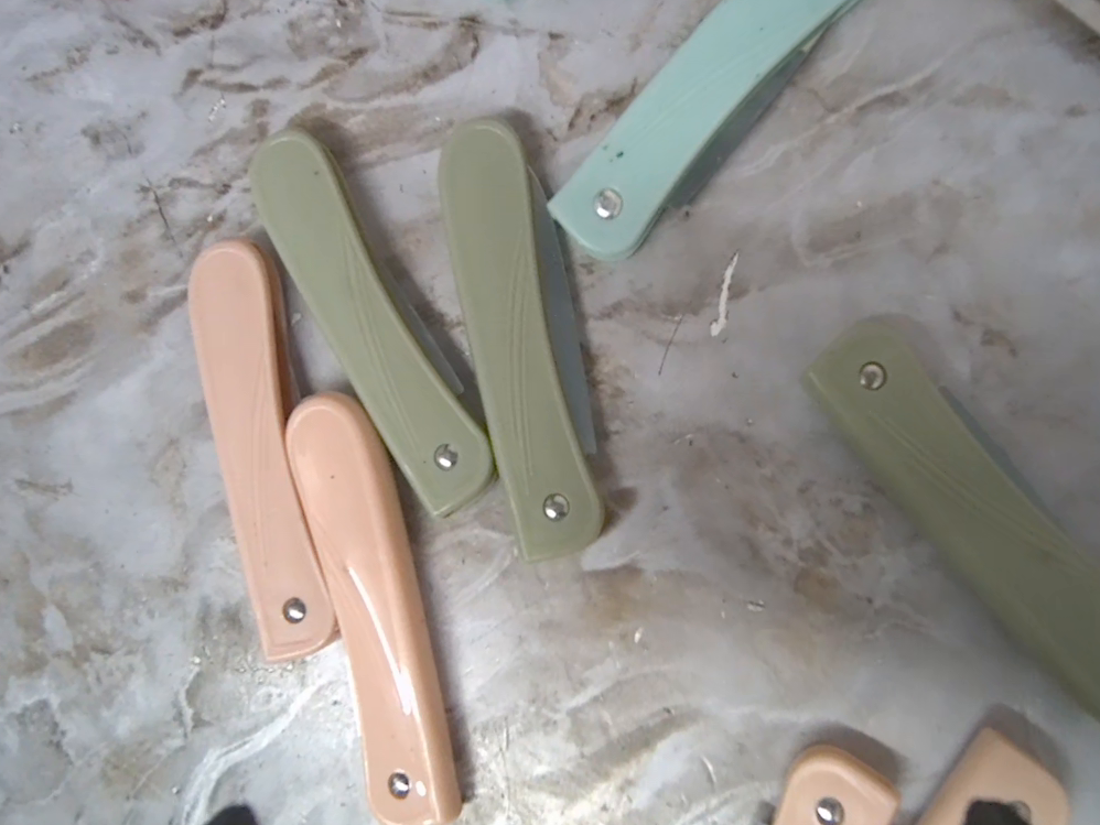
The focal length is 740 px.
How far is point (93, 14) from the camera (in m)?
0.208
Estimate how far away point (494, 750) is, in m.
0.180
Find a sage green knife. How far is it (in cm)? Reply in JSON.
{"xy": [1061, 603], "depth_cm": 15.0}
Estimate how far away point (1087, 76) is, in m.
0.162
